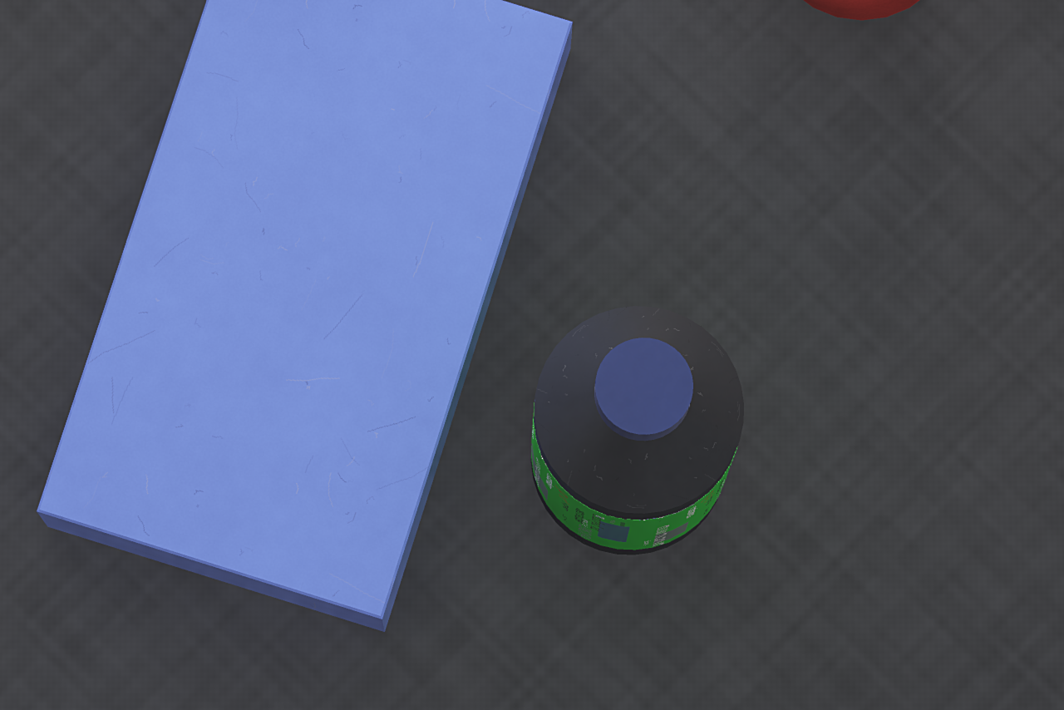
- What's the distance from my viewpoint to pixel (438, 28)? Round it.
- 1.6 meters
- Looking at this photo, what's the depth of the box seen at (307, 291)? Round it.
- 1.5 meters
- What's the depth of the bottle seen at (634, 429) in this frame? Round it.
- 1.4 meters
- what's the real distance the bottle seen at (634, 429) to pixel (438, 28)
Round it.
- 0.2 meters
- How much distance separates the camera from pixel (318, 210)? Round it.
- 1.5 meters
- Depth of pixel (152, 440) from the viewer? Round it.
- 1.5 meters
